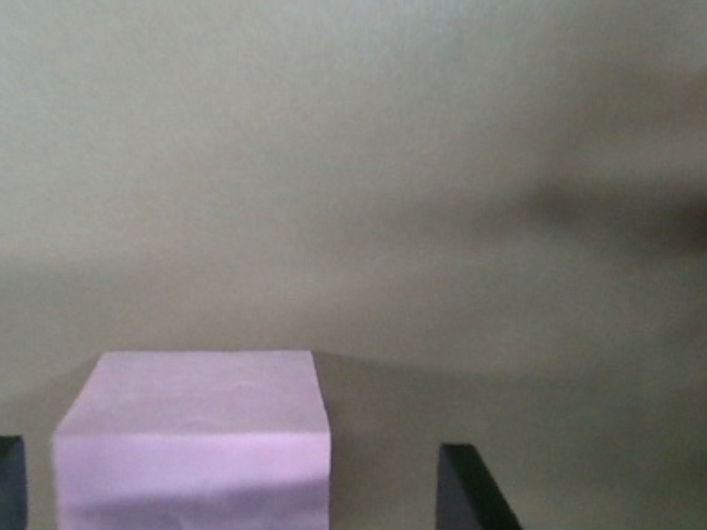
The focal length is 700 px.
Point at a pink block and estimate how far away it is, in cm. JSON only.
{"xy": [192, 454], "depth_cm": 15.5}
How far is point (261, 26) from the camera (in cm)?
20.1
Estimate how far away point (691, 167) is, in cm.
21.1
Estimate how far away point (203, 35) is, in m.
0.20
